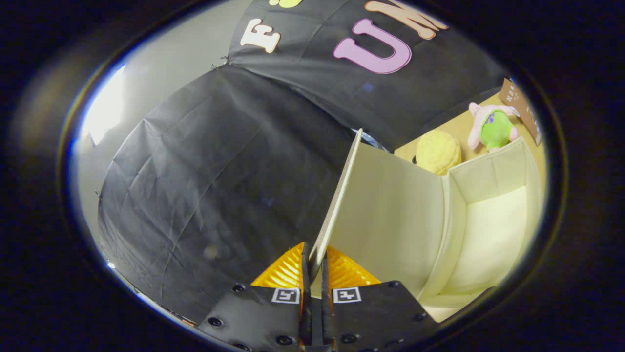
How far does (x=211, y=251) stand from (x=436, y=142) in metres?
0.84

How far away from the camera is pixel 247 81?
0.66 meters

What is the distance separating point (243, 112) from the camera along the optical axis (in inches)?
24.24

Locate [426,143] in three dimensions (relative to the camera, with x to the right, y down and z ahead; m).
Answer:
(0.343, -0.140, 0.402)

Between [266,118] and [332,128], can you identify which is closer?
[266,118]

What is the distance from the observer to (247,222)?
513 mm

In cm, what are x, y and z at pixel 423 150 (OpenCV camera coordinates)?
(33.1, -11.3, 40.7)

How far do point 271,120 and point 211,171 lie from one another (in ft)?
1.19

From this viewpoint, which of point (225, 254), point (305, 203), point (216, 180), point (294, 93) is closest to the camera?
point (225, 254)

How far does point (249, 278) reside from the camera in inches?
17.59

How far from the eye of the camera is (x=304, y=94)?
2.467ft

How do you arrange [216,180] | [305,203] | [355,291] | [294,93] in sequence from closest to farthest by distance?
[355,291], [216,180], [305,203], [294,93]

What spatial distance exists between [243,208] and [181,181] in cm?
28.9

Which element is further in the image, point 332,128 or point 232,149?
point 332,128

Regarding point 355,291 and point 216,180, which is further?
point 216,180

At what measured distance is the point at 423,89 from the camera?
0.47 metres

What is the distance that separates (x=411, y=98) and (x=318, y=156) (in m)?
0.55

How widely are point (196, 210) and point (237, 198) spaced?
0.560ft

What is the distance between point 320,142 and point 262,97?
40.4cm

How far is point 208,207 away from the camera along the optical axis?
1.546ft

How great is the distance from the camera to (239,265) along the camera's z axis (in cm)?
45.0

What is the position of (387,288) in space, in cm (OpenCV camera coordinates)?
(3.8, 6.5, 6.1)

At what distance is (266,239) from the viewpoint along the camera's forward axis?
52.2 cm
